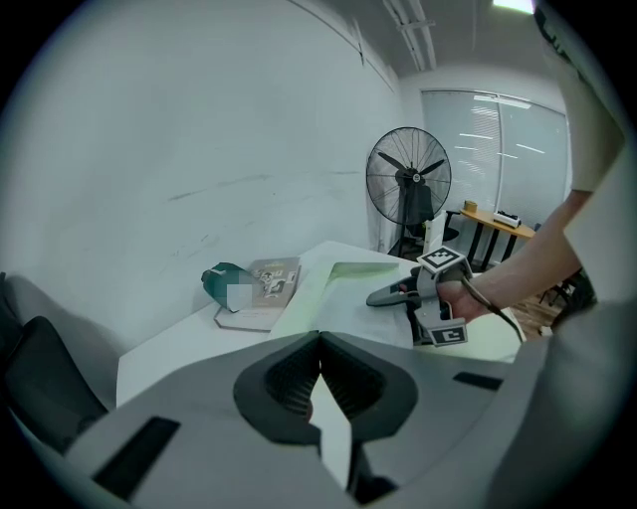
Along the viewing direction, how far away is point (196, 325)? About 0.311m.
Along the viewing direction, how far away is point (426, 192)? About 1.114m.
Along the viewing direction, how far away is point (203, 151)? About 0.307m.
Along the viewing direction, how far away is point (248, 289)? About 0.322m.
Along the viewing direction, how far away is point (268, 301)? About 0.330m.
Along the viewing direction, how far away is point (264, 173)? About 0.470m.
What's the camera depth reading for point (361, 184)? About 1.006m.
what's the real distance point (203, 151) to point (426, 192) About 1.556m.
